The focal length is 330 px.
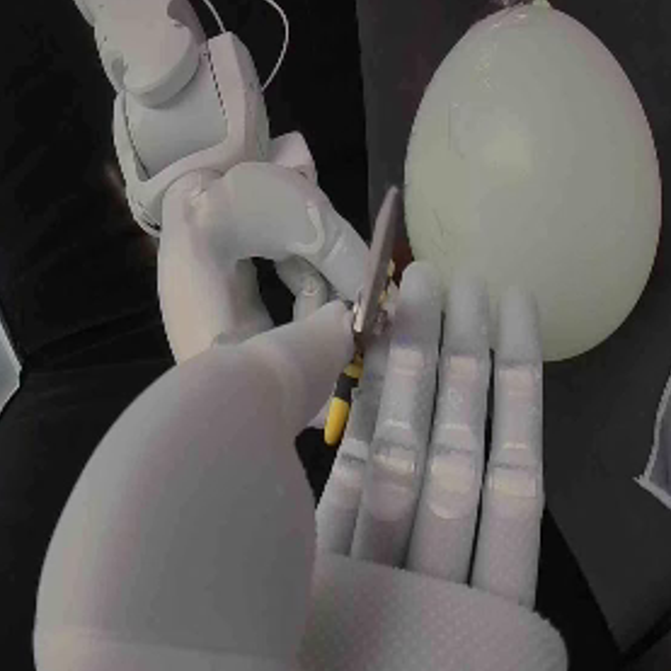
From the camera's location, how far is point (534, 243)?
0.468 ft

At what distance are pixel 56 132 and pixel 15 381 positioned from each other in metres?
0.99

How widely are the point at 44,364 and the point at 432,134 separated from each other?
1787 millimetres

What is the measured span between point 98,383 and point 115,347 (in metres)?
0.18

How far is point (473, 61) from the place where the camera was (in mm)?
143

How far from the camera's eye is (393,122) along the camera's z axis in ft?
1.78

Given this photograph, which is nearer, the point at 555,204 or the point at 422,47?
the point at 555,204

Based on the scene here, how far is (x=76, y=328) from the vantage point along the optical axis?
1.18 meters

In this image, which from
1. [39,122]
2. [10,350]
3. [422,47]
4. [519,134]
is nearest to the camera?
[519,134]

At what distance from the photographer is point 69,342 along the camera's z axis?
1199mm

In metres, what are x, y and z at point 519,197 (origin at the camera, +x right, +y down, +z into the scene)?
(0.086, -0.052, 0.138)

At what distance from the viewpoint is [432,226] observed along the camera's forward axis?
172 mm

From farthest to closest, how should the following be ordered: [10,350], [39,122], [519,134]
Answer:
[10,350], [39,122], [519,134]

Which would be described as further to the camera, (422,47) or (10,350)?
(10,350)

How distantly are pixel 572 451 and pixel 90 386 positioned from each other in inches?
56.36

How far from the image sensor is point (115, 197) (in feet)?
3.39

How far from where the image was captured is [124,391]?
1.00m

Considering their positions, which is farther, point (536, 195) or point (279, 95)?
point (279, 95)

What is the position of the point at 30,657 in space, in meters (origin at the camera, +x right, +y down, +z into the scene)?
(-0.631, 0.535, 0.340)

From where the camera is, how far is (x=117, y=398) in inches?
38.60

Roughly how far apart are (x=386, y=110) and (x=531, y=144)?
0.50m

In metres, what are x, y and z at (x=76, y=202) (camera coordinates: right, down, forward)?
(-0.988, -0.463, 0.996)

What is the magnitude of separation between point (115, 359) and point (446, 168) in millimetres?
1402
